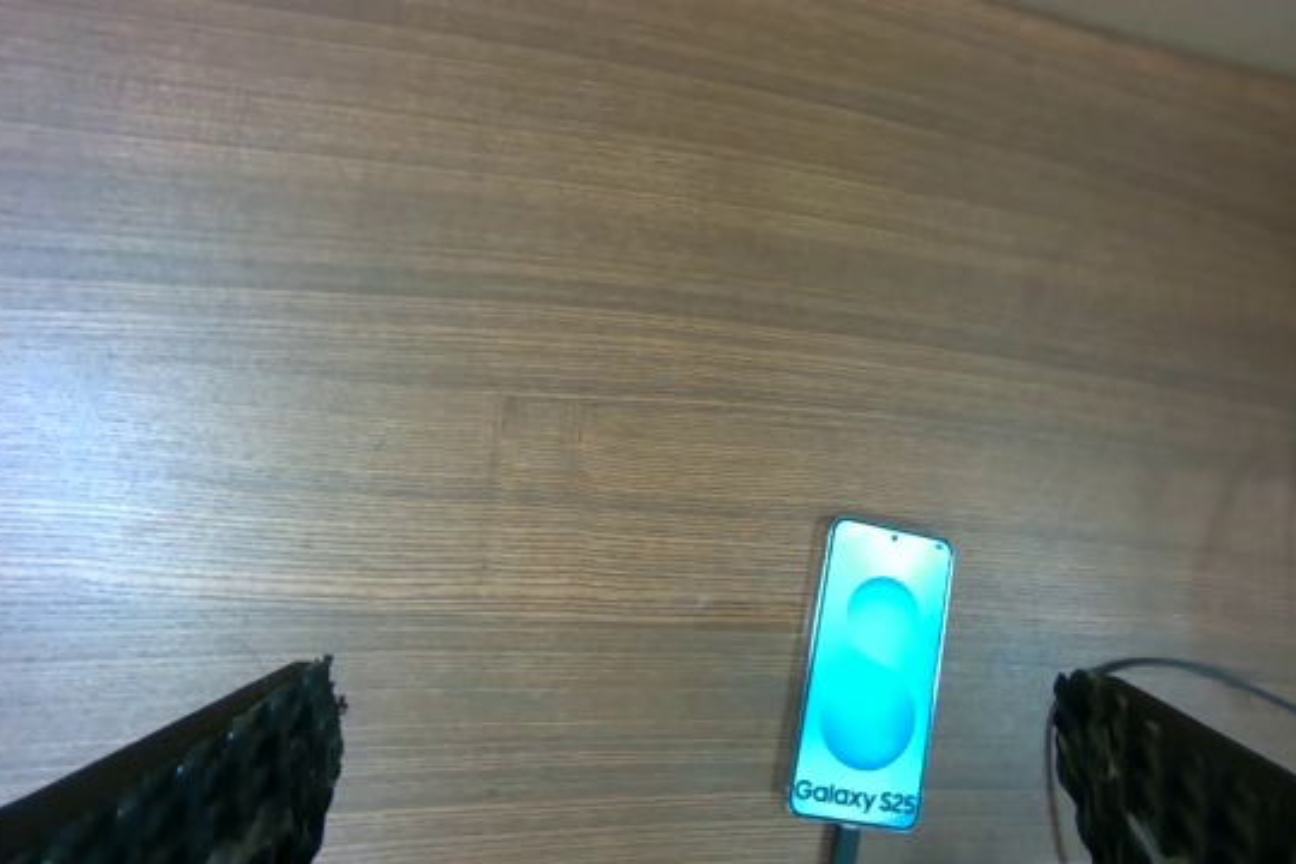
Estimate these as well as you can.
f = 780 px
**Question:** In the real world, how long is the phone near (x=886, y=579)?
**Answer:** Approx. 14.4 centimetres

